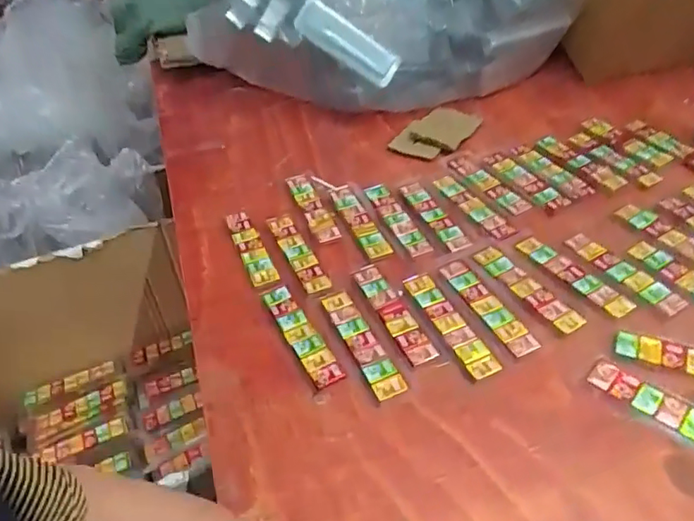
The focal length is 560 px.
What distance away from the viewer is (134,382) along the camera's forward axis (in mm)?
809

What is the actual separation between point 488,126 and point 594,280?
0.983ft

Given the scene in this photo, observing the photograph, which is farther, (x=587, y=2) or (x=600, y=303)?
(x=587, y=2)

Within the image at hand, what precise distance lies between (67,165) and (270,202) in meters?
0.597

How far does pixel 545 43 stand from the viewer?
79.1cm

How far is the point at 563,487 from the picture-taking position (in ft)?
1.280

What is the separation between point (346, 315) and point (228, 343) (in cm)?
10.8

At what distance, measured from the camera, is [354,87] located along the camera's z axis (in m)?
0.748

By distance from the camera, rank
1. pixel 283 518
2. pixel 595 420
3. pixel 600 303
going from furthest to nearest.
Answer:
pixel 600 303
pixel 595 420
pixel 283 518

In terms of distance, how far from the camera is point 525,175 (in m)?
0.642

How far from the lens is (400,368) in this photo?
46.2 cm

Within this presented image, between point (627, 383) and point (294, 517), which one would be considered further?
point (627, 383)

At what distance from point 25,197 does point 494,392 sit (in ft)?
3.121

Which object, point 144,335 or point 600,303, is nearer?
point 600,303

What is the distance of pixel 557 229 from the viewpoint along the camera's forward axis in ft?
1.889

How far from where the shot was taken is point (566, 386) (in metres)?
0.444

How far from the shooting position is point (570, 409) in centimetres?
43.3

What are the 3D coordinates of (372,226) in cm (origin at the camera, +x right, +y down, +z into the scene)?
(2.7, -3.6, 58.9)

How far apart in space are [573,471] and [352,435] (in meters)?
0.158

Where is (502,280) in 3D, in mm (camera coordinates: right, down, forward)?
(144, 19, 524)

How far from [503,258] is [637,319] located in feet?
0.415

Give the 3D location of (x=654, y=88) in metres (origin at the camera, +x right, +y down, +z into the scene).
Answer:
(0.414, -0.232, 0.761)

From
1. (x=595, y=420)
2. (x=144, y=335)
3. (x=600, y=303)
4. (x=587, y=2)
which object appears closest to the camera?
(x=595, y=420)
